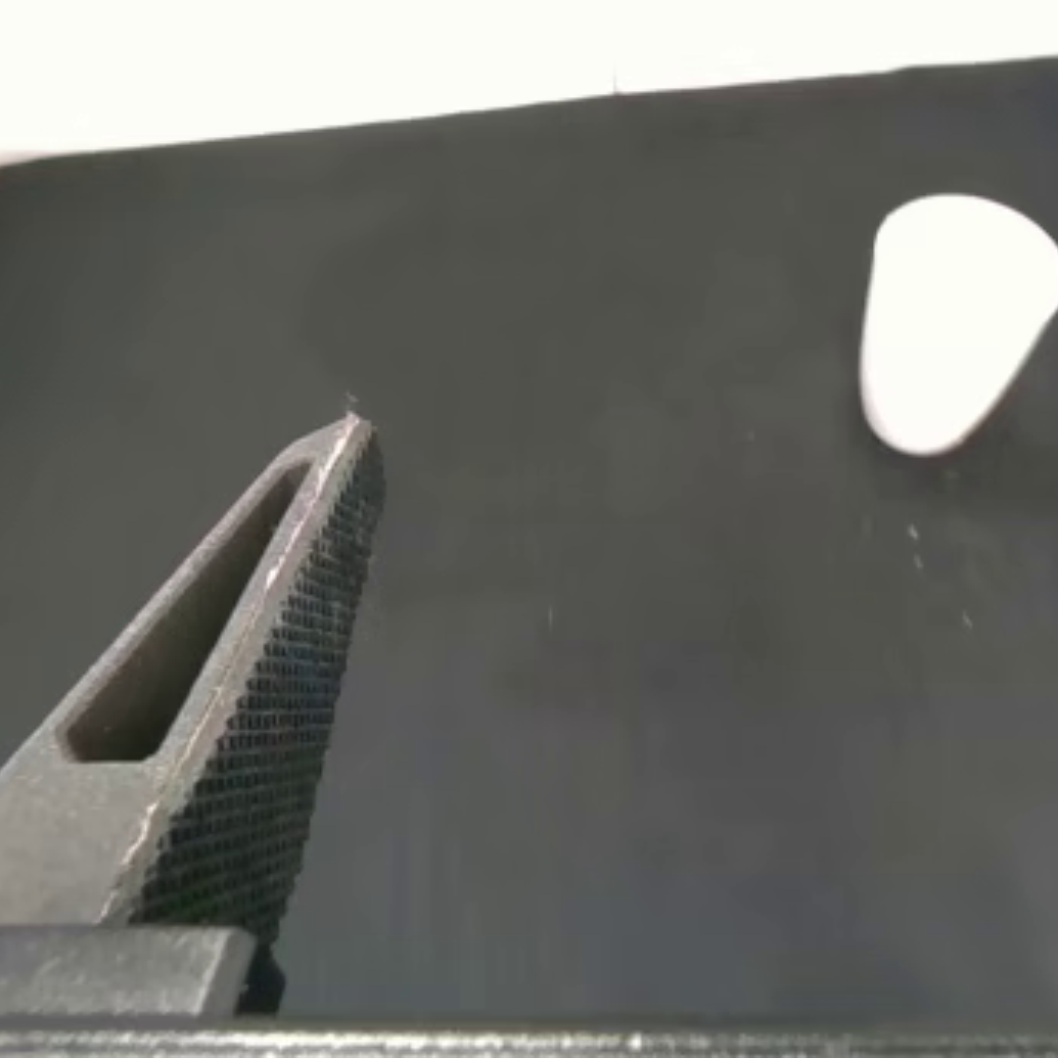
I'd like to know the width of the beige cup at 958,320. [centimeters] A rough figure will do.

About 7cm.

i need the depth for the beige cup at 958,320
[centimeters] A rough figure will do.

About 41cm.

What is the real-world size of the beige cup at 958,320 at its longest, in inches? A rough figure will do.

About 4in.

